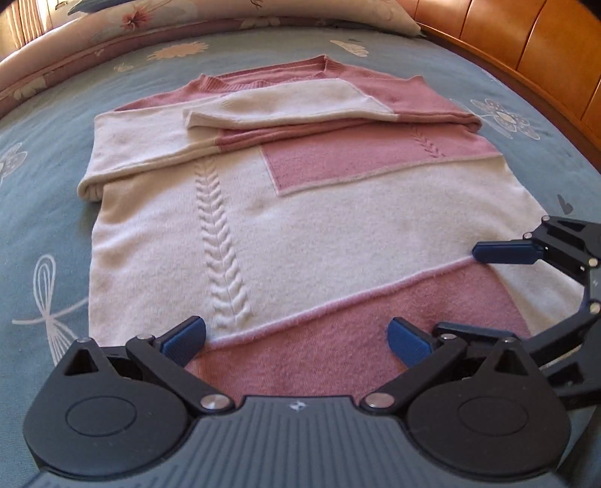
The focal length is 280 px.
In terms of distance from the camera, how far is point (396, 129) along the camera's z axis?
276mm

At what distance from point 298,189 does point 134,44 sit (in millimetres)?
743

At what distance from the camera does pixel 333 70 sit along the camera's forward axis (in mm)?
364

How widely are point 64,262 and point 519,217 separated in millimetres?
414

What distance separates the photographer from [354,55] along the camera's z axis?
45.7 cm

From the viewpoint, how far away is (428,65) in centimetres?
50.1

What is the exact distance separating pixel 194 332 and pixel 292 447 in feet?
0.300

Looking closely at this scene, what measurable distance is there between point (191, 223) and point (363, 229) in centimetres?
12.3

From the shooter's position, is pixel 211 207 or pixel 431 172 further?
pixel 431 172

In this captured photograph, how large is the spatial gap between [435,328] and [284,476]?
0.129 meters

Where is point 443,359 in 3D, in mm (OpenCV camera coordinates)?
(47, 34, 78)

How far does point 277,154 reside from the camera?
240 mm

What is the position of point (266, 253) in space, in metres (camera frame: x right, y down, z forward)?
(-0.020, 0.000, 0.179)

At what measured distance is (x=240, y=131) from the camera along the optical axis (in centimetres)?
25.0

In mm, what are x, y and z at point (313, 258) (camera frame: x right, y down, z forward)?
(10, 3, 179)

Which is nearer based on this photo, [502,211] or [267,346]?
[267,346]

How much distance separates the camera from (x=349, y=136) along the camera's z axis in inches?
10.29

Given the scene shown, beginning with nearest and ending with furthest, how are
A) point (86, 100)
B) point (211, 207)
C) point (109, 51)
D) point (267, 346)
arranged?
point (267, 346) → point (211, 207) → point (86, 100) → point (109, 51)

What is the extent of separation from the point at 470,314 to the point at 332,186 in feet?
0.463

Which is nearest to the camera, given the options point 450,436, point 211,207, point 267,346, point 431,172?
point 450,436

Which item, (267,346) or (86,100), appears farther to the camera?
(86,100)

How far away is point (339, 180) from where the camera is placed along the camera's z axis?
0.222 m

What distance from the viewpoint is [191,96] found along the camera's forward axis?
12.11 inches
